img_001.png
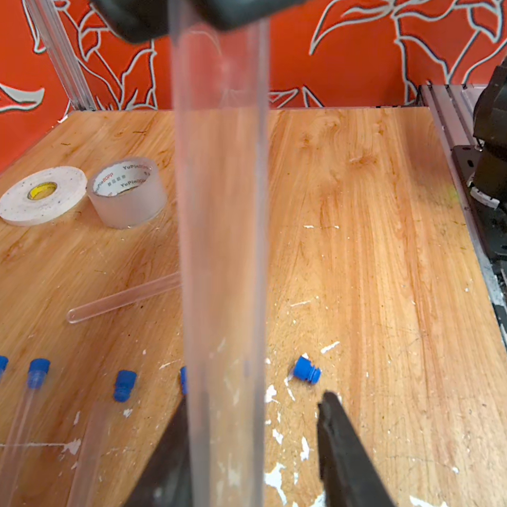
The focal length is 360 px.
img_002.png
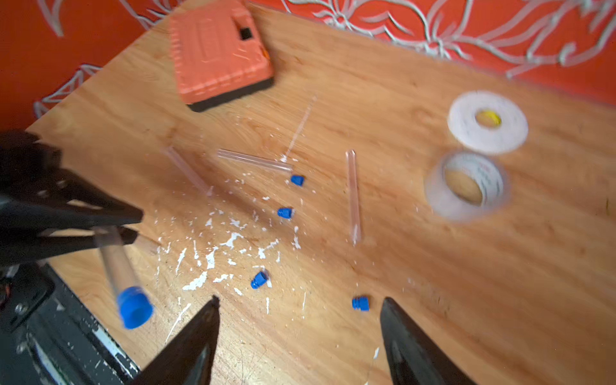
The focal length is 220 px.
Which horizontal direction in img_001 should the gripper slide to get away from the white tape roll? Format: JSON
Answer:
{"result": "right"}
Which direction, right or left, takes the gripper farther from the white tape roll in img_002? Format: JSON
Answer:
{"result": "left"}
